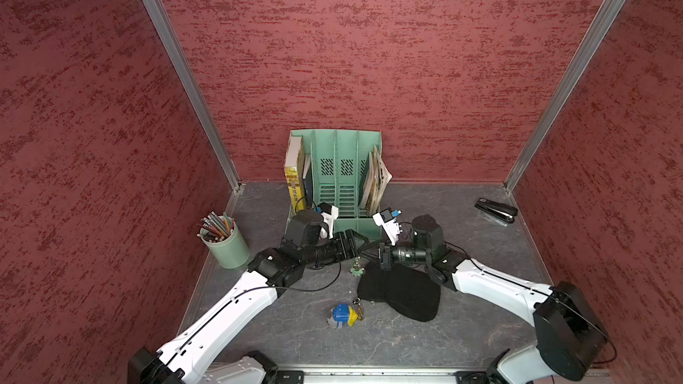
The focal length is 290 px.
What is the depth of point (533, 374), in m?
0.56
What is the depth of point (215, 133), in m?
1.05
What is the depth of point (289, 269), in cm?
52.7
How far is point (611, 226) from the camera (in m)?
0.78
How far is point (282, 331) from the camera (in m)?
0.85
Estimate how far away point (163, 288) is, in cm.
81.6
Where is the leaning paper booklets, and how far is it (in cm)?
(379, 176), 95.1 cm
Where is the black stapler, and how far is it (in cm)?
(508, 213), 109.8 cm
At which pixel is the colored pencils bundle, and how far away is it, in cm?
(213, 227), 91.0 cm
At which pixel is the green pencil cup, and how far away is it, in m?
(232, 251), 0.916 m
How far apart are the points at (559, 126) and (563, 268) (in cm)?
47.9
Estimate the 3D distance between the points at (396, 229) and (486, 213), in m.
0.58
